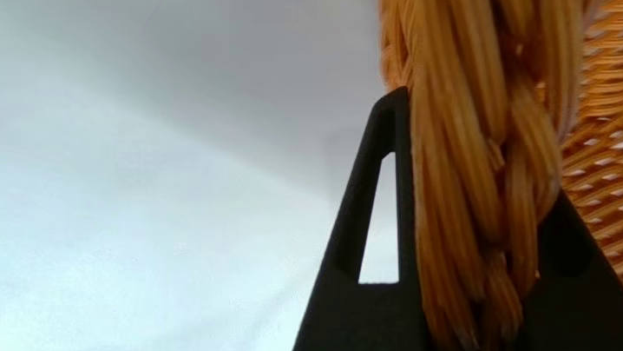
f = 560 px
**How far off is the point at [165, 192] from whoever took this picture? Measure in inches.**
Its depth is about 9.0 in.

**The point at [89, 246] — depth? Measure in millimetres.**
Approximately 240 mm.

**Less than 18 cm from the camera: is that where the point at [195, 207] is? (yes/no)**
No

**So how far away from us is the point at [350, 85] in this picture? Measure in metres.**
The point at [350, 85] sits about 0.211 m away.

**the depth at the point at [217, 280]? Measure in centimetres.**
Depth: 26.9 cm.

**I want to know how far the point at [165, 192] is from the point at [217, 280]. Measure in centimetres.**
Roughly 5.9 cm.

